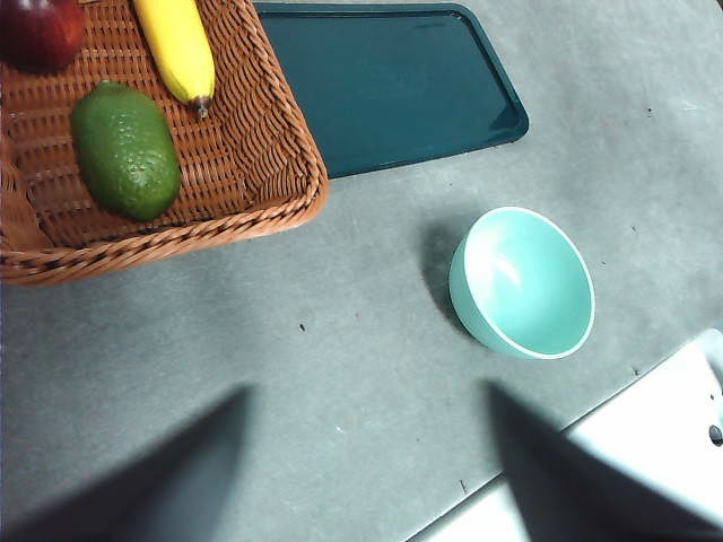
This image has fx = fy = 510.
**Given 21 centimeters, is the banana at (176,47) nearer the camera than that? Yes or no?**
no

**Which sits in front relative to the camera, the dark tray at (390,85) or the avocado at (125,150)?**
the avocado

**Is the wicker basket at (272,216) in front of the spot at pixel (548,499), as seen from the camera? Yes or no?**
no

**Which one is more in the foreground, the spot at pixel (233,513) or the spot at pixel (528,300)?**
the spot at pixel (233,513)

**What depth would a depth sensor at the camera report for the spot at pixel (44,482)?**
~26.7 centimeters

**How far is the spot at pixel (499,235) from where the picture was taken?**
~43.7 centimeters

